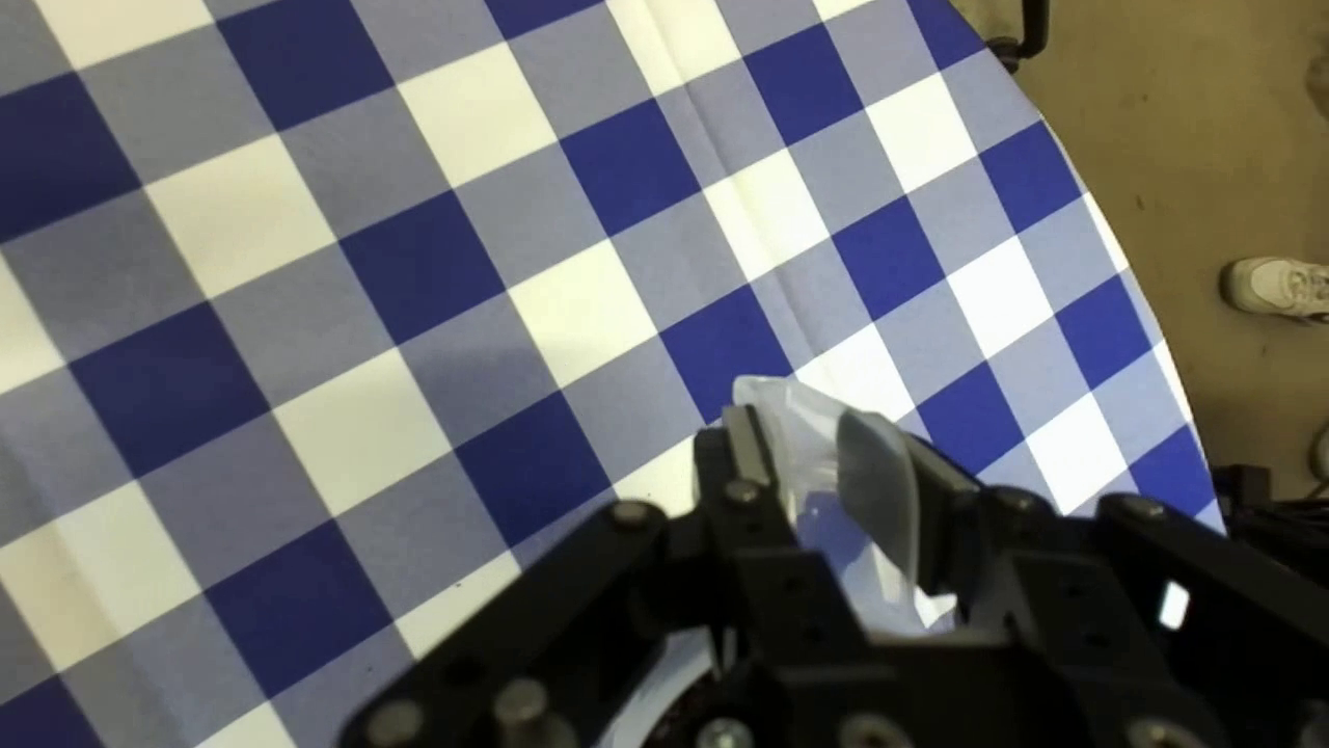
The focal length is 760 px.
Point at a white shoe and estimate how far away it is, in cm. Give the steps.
Pixel: (1282, 287)
Edges: (1272, 315), (1280, 257)
Span in pixels = sqrt((1280 - 1272)**2 + (315 - 257)**2) = 59 px
Physical span ~ 11.6 cm
Depth = focal length * physical span / span in pixels = 760 * 11.6 / 59 = 149.4 cm
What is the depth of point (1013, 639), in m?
0.090
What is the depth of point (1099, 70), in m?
1.453
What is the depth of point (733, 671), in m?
0.093
